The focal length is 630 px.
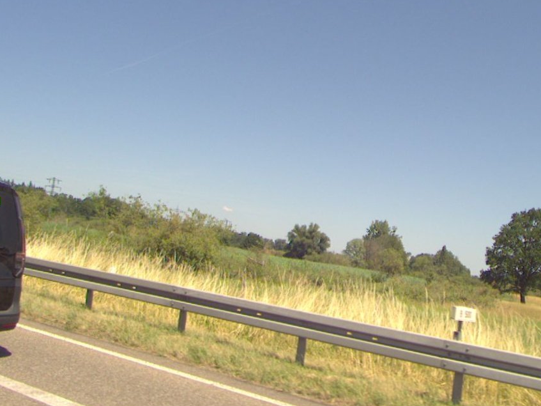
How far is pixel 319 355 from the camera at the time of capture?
30.3 feet

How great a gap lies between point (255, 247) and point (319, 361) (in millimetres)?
55505

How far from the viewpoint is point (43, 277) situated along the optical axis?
5.83 m

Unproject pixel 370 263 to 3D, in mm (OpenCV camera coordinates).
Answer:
(11793, 6776, 72308)

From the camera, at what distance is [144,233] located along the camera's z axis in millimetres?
42601

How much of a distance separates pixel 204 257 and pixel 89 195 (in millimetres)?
21809

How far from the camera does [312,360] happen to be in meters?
8.10

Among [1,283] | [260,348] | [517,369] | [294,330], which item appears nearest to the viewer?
[1,283]

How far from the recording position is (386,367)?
8554 mm

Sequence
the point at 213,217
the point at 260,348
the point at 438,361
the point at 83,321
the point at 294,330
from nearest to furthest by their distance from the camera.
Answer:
the point at 438,361 → the point at 294,330 → the point at 260,348 → the point at 83,321 → the point at 213,217

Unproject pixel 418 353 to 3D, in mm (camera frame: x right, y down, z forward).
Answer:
(1594, 1550, 6557)

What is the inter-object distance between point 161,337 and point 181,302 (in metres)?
0.61

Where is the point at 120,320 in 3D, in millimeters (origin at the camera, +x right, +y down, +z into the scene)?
(-2099, 1606, 9100)

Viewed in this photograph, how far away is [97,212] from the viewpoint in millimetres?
60883

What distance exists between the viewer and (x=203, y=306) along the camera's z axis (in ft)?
27.7

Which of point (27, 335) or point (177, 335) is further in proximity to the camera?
point (177, 335)

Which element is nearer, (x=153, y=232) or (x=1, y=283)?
(x=1, y=283)

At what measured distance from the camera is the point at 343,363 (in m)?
8.79

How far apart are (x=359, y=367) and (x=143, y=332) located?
2988 millimetres

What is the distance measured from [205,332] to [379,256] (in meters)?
64.6

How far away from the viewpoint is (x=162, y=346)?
25.8 feet

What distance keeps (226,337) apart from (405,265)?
6459 cm

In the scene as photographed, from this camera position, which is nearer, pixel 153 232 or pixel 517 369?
pixel 517 369
